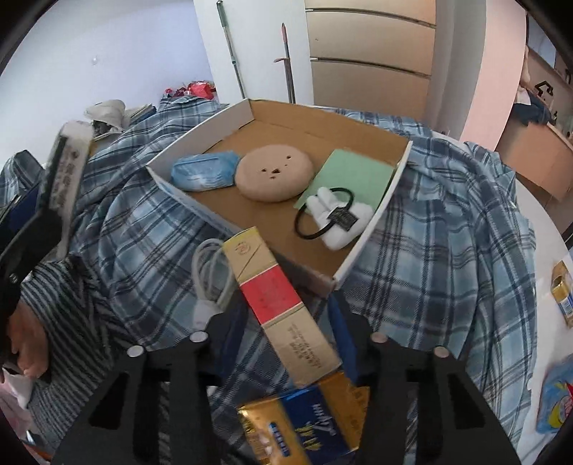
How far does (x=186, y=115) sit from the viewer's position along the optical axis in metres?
0.350

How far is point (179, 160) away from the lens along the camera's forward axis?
227mm

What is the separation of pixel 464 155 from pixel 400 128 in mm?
131

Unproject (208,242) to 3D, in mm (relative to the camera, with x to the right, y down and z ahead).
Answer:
(-60, 3, 165)

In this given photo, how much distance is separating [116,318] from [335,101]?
1.068m

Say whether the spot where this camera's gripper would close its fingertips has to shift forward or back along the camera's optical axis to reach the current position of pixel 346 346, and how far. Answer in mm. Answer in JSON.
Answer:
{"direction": "back", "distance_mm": 52}

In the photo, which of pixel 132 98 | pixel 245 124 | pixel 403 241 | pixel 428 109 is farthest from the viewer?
pixel 132 98

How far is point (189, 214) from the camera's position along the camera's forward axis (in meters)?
0.212

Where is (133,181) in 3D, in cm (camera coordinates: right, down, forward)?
(-20.8, -7.9, 24.2)

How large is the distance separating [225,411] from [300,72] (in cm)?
160.4

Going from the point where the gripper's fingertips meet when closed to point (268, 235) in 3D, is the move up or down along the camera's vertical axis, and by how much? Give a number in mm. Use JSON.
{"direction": "up", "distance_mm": 40}

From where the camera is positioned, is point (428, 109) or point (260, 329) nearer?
point (260, 329)

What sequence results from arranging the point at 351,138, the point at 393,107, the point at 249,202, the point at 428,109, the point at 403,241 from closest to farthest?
the point at 403,241, the point at 249,202, the point at 351,138, the point at 393,107, the point at 428,109

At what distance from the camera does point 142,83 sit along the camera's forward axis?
5.905 ft

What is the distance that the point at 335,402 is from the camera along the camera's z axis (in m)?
0.097

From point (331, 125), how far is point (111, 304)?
1.005 feet

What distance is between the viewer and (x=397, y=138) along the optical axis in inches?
7.76

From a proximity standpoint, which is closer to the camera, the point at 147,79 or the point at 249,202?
the point at 249,202

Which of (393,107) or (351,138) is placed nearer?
(351,138)

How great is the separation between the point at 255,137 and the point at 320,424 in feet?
1.024

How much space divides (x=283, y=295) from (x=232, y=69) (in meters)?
1.792

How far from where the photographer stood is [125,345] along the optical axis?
12.4cm

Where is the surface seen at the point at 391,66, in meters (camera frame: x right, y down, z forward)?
(0.432, -0.700, 0.608)

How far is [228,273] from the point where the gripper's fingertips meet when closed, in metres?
0.054

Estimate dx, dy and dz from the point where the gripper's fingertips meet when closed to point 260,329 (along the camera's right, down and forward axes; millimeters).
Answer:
(-19, 28, 16)

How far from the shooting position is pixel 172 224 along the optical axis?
0.685 feet

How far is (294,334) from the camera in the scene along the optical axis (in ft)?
0.299
